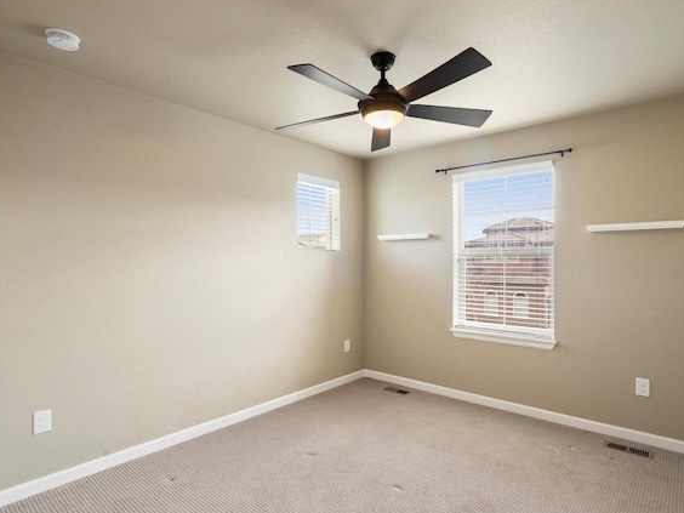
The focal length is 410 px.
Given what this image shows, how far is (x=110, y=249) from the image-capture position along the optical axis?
285cm

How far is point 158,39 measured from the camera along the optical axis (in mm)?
2269

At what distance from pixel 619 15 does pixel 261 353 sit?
3.46m

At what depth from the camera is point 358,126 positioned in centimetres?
365

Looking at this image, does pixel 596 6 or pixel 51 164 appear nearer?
pixel 596 6

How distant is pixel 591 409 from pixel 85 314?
12.6 feet

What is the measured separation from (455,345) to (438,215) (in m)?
1.34

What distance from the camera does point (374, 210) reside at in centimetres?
480

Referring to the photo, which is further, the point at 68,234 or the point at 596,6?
the point at 68,234

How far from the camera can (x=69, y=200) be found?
268 centimetres

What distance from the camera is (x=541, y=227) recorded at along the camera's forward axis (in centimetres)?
355

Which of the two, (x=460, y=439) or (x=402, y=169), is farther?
(x=402, y=169)

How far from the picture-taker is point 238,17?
206 cm

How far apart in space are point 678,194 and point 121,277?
3999 mm

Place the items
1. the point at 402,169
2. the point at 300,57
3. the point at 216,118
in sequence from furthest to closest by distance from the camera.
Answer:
the point at 402,169 > the point at 216,118 > the point at 300,57

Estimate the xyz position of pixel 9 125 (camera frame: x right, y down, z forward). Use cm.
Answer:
(-193, -76, 246)

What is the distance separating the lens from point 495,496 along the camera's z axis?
2.37 meters

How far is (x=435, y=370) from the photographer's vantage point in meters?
4.24

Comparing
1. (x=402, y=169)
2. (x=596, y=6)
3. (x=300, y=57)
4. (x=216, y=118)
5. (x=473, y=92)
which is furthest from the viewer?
(x=402, y=169)

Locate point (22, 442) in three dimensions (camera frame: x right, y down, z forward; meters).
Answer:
(-1.88, 1.10, 2.48)

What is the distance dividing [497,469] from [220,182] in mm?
3006

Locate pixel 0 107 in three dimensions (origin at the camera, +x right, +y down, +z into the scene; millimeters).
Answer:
(-1949, -853, 2425)

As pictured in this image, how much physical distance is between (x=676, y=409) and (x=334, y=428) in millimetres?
2558
